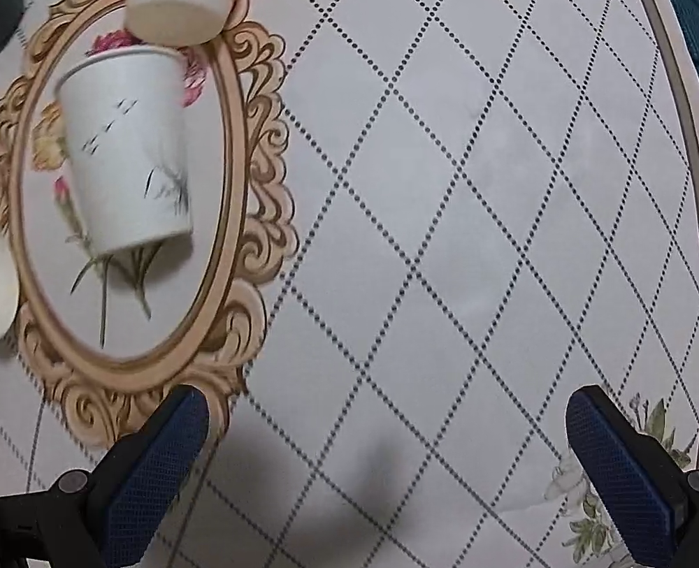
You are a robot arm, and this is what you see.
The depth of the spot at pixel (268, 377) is 8.9 inches.
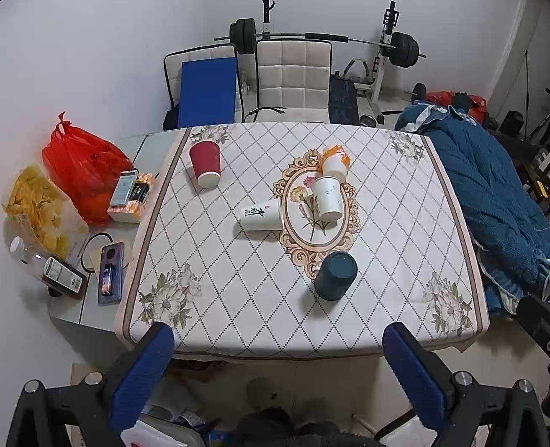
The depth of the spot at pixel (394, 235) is 22.6 inches.
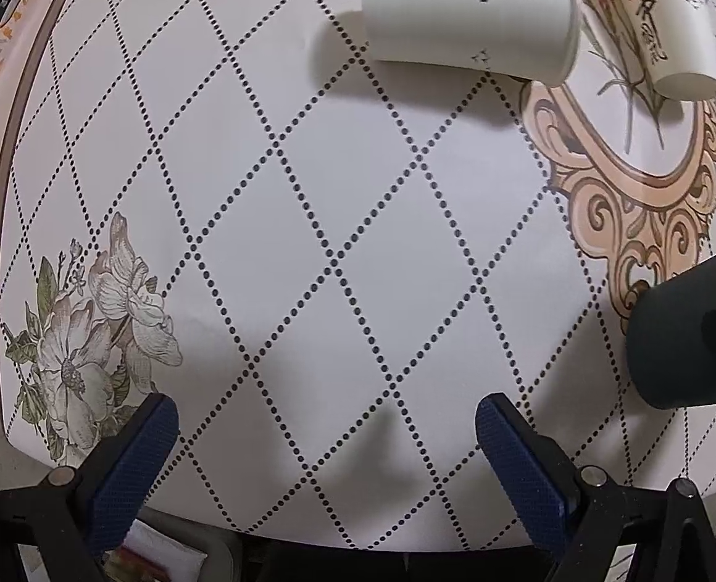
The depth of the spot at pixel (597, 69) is 6.4 inches.
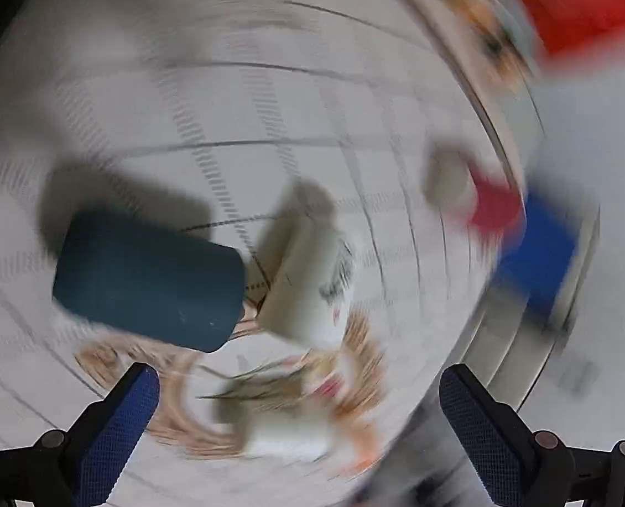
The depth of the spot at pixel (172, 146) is 7.9 inches.
